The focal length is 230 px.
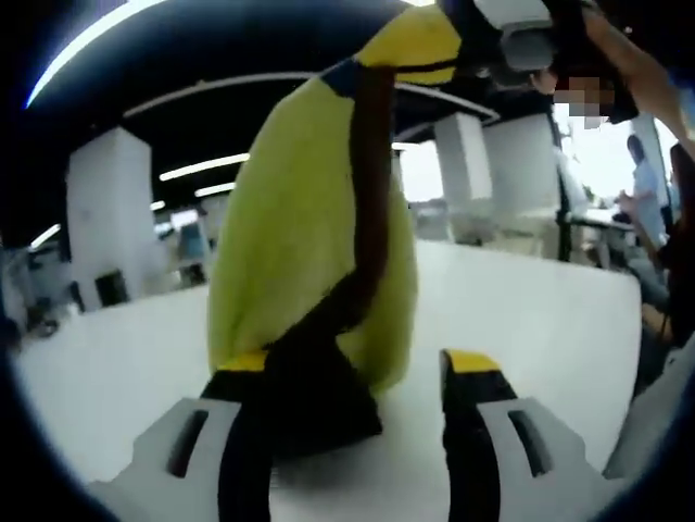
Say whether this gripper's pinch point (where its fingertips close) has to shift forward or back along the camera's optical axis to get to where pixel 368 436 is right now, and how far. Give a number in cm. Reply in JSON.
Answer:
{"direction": "forward", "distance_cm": 6.5}

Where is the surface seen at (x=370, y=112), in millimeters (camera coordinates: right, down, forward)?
(7, -68, 97)

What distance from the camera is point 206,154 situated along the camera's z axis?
372.9 cm

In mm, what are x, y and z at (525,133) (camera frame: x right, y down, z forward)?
(3425, -2448, 3262)

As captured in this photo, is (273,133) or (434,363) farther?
(434,363)

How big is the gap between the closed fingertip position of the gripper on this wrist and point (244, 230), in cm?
8.4

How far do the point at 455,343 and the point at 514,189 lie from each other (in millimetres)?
5041

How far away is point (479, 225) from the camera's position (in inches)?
121.19

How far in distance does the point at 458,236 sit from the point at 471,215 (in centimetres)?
38.2

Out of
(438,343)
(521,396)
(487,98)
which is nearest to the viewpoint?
(521,396)

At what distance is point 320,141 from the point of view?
10.1cm

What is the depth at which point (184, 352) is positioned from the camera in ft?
1.199

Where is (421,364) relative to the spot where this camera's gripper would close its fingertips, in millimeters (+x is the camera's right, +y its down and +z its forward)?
(98, 109, 175)

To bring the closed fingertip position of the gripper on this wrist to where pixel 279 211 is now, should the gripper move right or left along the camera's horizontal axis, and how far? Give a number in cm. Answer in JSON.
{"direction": "left", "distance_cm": 3.4}

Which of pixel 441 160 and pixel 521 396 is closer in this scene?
pixel 521 396

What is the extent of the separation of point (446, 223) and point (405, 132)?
359.4 centimetres

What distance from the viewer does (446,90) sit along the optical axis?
300.9 cm

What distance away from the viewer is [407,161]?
20.367ft

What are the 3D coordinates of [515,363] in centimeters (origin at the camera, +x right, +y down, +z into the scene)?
(22.4, 15.4, 24.1)

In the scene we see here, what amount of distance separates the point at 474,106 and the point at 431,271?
417.6 centimetres

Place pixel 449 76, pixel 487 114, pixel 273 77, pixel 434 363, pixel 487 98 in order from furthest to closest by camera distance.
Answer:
1. pixel 487 114
2. pixel 487 98
3. pixel 273 77
4. pixel 434 363
5. pixel 449 76

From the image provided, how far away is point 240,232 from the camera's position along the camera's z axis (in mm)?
107

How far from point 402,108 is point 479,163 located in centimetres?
181.6

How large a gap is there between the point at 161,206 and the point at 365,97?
7165 millimetres

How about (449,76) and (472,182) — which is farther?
(472,182)

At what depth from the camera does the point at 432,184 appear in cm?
559.5

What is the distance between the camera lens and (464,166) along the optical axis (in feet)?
12.445
